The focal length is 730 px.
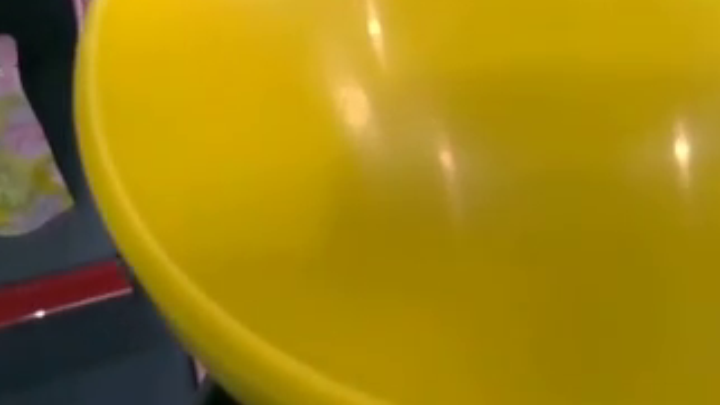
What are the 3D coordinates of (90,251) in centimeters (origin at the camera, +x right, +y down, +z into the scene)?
(-26.9, 5.1, 74.6)

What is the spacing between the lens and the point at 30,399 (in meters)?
1.06

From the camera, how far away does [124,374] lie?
42.55 inches

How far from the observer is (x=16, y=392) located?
106.4cm

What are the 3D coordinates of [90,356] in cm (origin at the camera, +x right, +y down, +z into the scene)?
(-40.0, 23.2, 109.4)

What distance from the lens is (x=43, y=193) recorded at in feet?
2.40

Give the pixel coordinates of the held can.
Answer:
(557, 164)

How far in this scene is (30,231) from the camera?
2.466ft

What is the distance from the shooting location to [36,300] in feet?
2.43

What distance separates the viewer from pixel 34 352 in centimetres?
109.4

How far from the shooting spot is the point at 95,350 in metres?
1.10
